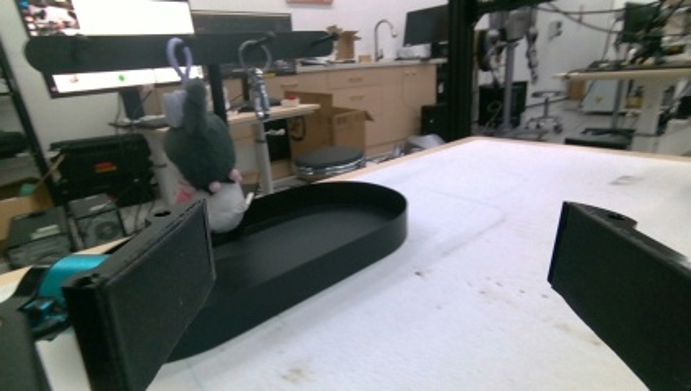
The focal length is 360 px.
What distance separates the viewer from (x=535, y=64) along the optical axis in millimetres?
4054

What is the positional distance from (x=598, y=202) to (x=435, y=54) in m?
3.688

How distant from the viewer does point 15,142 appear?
215.1 cm

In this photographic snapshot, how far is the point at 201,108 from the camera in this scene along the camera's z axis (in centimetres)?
27.5

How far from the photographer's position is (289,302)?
25.0 cm

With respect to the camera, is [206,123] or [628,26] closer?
[206,123]

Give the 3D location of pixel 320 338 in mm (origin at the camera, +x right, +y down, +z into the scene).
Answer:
(-16, 90, 222)

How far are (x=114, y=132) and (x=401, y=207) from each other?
301.1 cm

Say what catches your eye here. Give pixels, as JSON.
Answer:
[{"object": "metal carabiner", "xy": [259, 80]}]

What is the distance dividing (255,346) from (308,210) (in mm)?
214

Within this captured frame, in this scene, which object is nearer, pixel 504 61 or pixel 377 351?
pixel 377 351

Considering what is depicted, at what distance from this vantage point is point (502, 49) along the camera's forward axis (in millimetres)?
3437

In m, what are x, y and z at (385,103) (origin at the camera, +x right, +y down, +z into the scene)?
(0.384, -0.893, 3.431)

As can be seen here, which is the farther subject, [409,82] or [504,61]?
[504,61]

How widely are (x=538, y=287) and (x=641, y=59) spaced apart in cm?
222.0

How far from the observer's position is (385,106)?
344.3 centimetres

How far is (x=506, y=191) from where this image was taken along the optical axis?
44.5 centimetres

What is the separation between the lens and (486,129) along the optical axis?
3.785 metres
